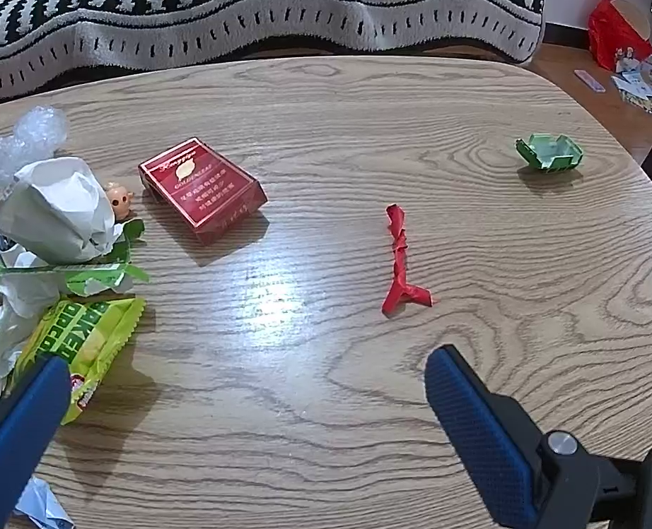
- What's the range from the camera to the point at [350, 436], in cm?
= 22.2
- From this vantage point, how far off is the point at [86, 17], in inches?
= 26.1
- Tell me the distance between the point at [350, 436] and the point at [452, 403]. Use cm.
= 13.3
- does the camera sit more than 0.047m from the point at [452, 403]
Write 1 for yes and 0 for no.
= 1
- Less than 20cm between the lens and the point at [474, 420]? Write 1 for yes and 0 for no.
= 1
